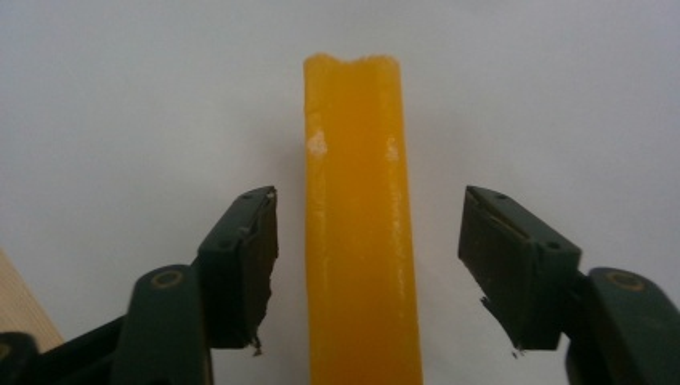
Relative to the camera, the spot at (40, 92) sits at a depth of 166 millimeters.
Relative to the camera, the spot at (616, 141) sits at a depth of 169 millimeters.
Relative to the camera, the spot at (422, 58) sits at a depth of 174 millimeters.
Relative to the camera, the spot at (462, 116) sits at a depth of 169 millimeters.
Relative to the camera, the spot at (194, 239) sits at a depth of 156 millimeters.
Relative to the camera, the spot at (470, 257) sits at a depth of 96 millimeters.
